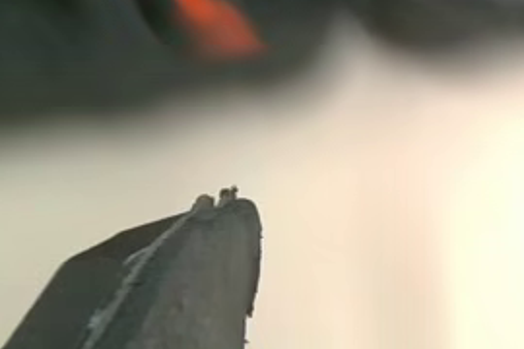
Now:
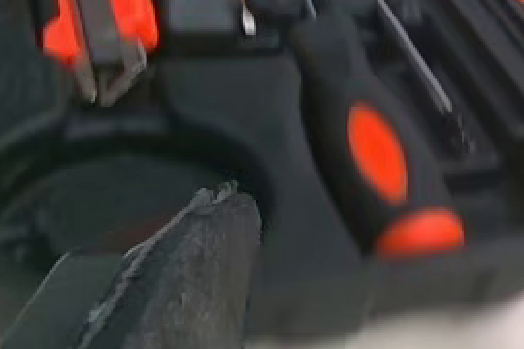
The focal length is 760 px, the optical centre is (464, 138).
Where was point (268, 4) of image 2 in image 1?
out of view
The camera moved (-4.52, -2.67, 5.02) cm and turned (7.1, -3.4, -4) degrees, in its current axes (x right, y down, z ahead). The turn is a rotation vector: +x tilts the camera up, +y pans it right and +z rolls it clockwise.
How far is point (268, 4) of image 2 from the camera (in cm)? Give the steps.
Match in image 1: out of view, so can't triangulate
Estimated depth ~ 22.4 cm
